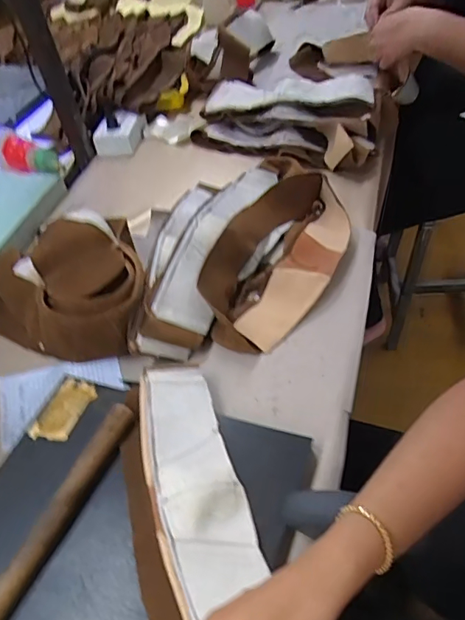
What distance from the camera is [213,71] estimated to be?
43.01 inches

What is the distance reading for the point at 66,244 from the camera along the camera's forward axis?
67.7 centimetres

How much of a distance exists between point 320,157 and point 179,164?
0.269m

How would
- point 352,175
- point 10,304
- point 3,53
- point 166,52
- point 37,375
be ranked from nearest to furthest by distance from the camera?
point 37,375 < point 10,304 < point 352,175 < point 166,52 < point 3,53

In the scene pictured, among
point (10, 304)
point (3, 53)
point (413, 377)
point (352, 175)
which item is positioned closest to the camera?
point (10, 304)

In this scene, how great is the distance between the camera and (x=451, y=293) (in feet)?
4.780

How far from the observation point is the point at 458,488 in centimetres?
32.9

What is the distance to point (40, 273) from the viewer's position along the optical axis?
2.180ft

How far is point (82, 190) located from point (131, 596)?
0.717m

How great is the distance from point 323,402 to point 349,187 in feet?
1.498

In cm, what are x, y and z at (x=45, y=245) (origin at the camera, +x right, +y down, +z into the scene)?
(-24.7, -8.0, 67.9)

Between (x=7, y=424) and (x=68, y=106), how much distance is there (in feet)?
1.955

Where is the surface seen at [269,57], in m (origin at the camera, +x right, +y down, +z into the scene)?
(0.089, -0.574, 1.230)

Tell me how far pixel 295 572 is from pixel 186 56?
107.8 centimetres

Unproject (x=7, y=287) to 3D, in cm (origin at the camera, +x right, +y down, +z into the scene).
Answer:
(-29.9, -2.5, 67.6)

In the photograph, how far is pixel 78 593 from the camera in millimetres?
402

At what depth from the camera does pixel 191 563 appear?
0.400 meters

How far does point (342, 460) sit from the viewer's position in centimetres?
48.8

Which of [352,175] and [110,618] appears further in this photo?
[352,175]

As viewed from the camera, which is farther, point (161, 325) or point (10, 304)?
point (10, 304)

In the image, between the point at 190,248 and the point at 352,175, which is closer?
the point at 190,248

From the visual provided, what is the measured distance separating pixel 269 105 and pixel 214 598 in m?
0.783

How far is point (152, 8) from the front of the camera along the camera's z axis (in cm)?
146.9
